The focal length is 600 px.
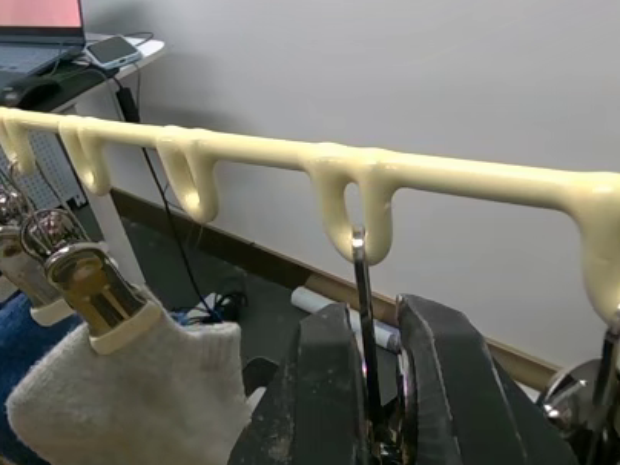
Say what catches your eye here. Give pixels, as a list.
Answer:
- silver clip (362, 293)

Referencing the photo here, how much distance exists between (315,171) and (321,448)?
0.156ft

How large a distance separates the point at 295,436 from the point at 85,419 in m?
0.129

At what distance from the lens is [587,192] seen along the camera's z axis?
7.2cm

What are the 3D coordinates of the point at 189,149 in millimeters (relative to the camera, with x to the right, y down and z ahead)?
(-21, -14, 105)

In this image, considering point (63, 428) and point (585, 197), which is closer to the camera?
point (585, 197)

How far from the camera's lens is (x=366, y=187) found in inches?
3.66

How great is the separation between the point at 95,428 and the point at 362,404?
0.434ft

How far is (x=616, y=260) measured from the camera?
7.0cm

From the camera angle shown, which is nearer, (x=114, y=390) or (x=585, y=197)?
(x=585, y=197)

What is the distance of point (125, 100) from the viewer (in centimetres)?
107.5

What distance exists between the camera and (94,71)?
3.334 ft

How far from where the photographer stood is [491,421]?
6.6 centimetres

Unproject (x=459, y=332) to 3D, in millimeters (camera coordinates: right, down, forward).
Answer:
(20, 14, 81)

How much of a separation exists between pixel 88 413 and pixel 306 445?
0.427ft

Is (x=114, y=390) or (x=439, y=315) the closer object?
(x=439, y=315)

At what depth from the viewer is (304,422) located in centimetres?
6.7

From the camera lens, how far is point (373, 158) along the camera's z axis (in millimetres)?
91
